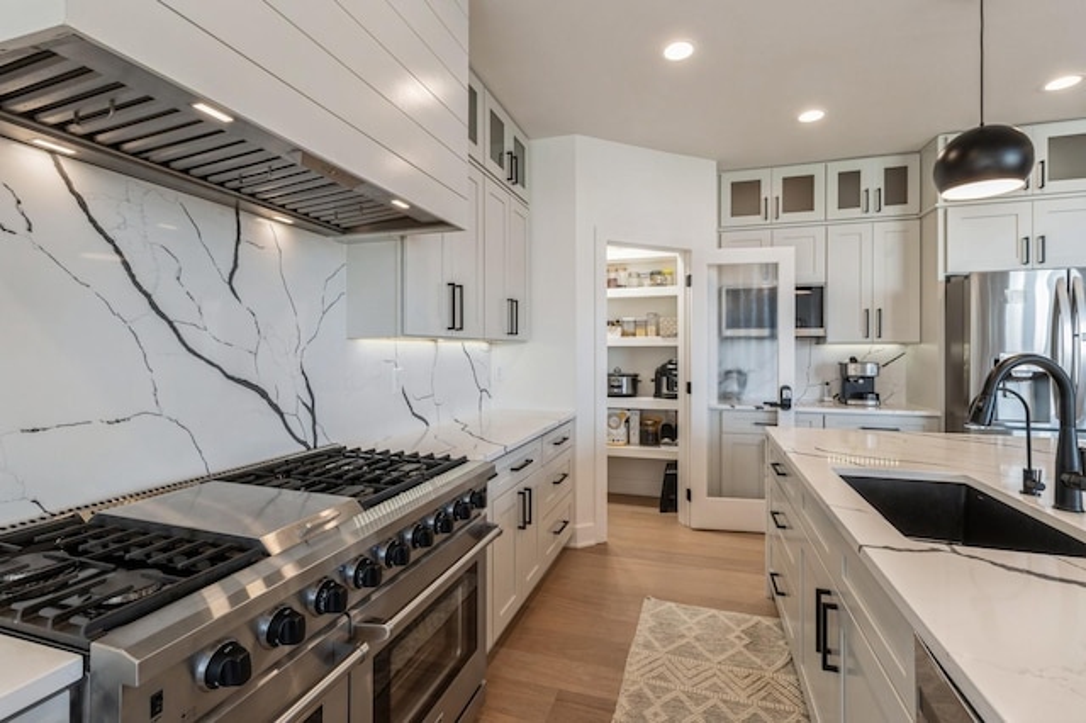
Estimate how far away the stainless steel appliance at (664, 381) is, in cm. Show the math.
Edges: (669, 359), (669, 399)
Actual size ≈ 35.1 cm
Apparent size = 399 - 359 = 40 px
Focal length ≈ 520 px
Distance from the camera = focal length × actual size / apparent size = 520 × 35.1 / 40 = 456.3 cm
